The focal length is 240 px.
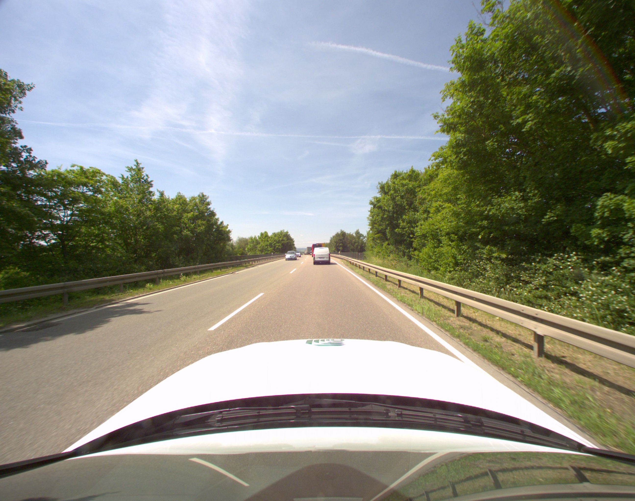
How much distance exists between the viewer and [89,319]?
5.75 meters

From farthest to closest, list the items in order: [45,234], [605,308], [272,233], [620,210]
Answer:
[272,233], [45,234], [605,308], [620,210]

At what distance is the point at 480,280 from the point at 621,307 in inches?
147

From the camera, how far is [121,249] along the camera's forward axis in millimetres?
16237

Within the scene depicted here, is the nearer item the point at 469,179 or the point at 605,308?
the point at 605,308

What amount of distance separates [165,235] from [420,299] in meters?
18.3

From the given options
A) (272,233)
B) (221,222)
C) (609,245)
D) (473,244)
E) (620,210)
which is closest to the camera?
(620,210)

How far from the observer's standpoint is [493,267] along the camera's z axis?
26.5 ft

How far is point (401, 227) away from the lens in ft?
54.2

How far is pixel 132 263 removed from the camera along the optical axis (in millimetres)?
13229

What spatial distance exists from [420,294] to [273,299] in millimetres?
4614

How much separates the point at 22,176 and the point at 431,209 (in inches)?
751

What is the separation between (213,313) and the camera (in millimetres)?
5899

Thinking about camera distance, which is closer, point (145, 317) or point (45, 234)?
point (145, 317)

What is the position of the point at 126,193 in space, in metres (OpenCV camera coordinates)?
(-12.23, -3.41, 14.86)

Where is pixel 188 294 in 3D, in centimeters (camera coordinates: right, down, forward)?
(-505, 168, 896)

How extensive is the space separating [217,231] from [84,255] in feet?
48.1

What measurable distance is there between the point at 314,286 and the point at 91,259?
1132 cm

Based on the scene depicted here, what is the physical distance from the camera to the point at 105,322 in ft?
17.9

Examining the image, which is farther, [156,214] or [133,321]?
[156,214]

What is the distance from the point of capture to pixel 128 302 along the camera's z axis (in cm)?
768

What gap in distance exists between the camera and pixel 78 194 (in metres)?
9.77

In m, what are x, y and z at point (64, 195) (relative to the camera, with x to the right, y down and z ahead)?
(-10.96, -2.24, 10.12)
